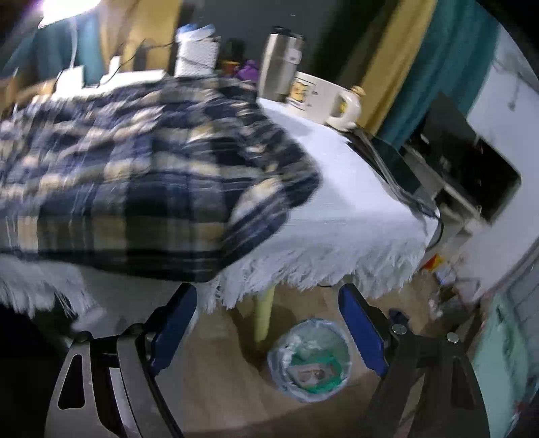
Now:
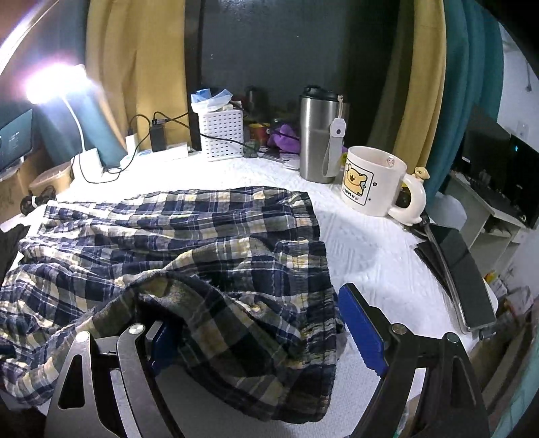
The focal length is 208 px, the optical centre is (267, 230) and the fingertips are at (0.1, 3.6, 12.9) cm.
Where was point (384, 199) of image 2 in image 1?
[324, 108]
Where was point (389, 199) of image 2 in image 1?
[328, 109]
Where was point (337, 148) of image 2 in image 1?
[290, 70]
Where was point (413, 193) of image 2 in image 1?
[349, 104]
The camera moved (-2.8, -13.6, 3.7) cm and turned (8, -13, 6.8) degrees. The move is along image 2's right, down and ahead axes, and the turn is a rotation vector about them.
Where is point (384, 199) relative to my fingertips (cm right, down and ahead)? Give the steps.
In image 1: (324, 108)
Lens distortion: too large to triangulate
Depth by eye ~ 26.3 cm
Right of the camera ~ 16.9 cm
Down from the camera ~ -4.4 cm
From the fingertips = (right, down, depth) - fingertips = (16.9, -4.4, 26.3) - (0.1, 3.6, 12.9) = (16.8, -8.0, 13.4) cm
Between the fingers? no
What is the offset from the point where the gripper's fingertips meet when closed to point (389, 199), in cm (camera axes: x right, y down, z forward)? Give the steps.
In image 1: (328, 109)
Lens distortion: too large to triangulate
Depth by eye ~ 26.3 cm
Right of the camera ~ 17.8 cm
Down from the camera ~ -4.5 cm
From the fingertips = (right, down, depth) - fingertips = (17.8, -4.5, 26.3) - (0.1, 3.6, 12.9) = (17.7, -8.1, 13.4) cm
Between the fingers? no
